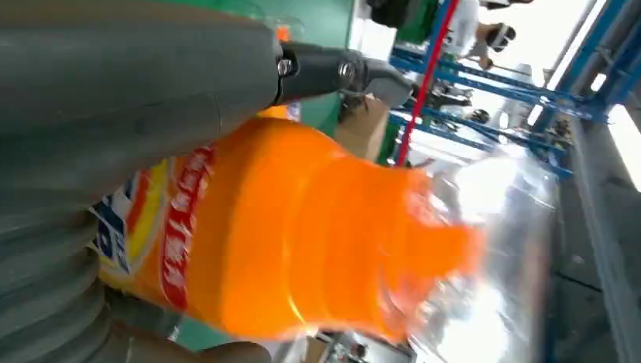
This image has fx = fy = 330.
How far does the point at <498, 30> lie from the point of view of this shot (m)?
2.10
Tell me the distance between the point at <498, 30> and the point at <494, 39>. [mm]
60
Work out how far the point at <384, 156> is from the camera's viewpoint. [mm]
2893
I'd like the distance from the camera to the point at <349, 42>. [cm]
82
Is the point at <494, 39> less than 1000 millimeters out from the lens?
No.
